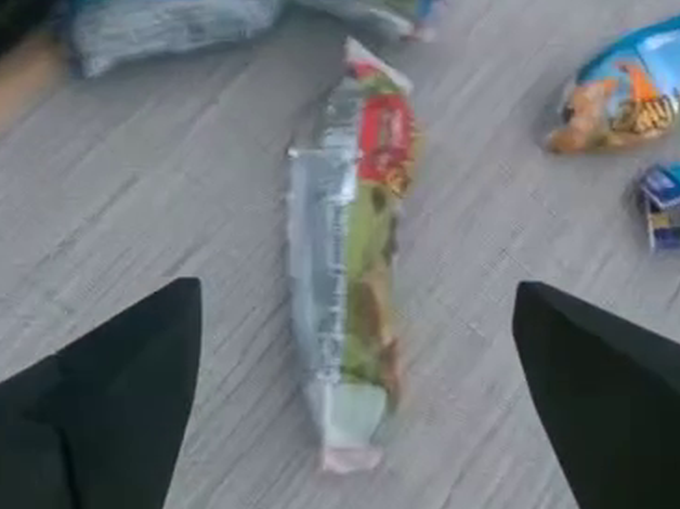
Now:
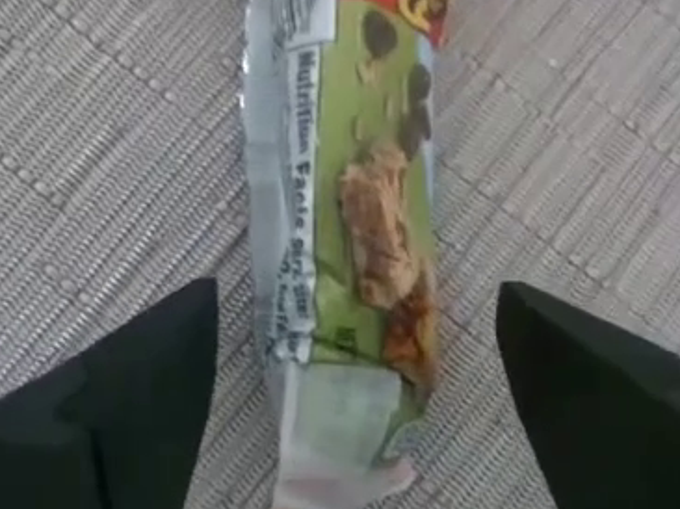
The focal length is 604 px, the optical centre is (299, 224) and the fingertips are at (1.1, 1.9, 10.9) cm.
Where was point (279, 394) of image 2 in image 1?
[320, 400]
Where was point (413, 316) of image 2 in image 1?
[392, 357]
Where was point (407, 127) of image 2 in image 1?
[387, 248]
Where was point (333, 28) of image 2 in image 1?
[354, 195]
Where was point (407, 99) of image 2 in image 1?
[389, 232]
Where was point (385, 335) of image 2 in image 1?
[379, 367]
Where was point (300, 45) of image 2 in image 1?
[334, 201]
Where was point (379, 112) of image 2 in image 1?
[378, 242]
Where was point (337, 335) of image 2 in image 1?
[353, 367]
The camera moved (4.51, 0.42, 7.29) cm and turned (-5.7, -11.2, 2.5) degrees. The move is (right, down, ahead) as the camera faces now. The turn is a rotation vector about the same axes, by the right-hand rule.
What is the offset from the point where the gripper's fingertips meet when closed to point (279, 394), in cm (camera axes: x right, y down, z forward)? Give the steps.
Match in image 1: (320, 400)
Lens distortion: small
Without the rotation = (320, 400) rotated by (5.7, 11.2, -2.5) degrees = (445, 336)
Disparity in x = 445 - 279 = 166 px
Pixels from centre = 445 - 299 = 146 px
Depth = (focal length * move right - pixels from centre * move ahead) / disparity = (604 * 4.51 - 146 * 7.29) / 166 = (2724.04 - 1064.34) / 166 = 1659.7 / 166 = 10.0 cm
Right of the camera = (x - centre x) * depth / focal length = (279 - 299) * 10.0 / 604 = -0.3 cm
Down from the camera = (y - centre y) * depth / focal length = (394 - 224) * 10.0 / 604 = 2.8 cm
Offset = (right, down, depth) - fingertips = (-0.3, 2.8, 10.0) - (1.1, 1.9, 10.9) = (-1.4, 0.9, -0.9) cm
If I closed now, would that point be between the fingertips? yes
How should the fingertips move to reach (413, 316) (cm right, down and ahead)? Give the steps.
Match in image 1: (392, 357)
Lens distortion: small
Without the rotation = (392, 357) rotated by (5.7, 11.2, -2.5) degrees = (520, 293)
Disparity in x = 520 - 413 = 107 px
Pixels from centre = 520 - 299 = 221 px
Depth = (focal length * move right - pixels from centre * move ahead) / disparity = (604 * 4.51 - 221 * 7.29) / 107 = (2724.04 - 1611.09) / 107 = 1112.95 / 107 = 10.4 cm
Right of the camera = (x - centre x) * depth / focal length = (413 - 299) * 10.4 / 604 = 2.0 cm
Down from the camera = (y - centre y) * depth / focal length = (316 - 224) * 10.4 / 604 = 1.6 cm
Offset = (right, down, depth) - fingertips = (2.0, 1.6, 10.4) - (1.1, 1.9, 10.9) = (0.9, -0.3, -0.5) cm
If I closed now, would that point be between the fingertips? yes
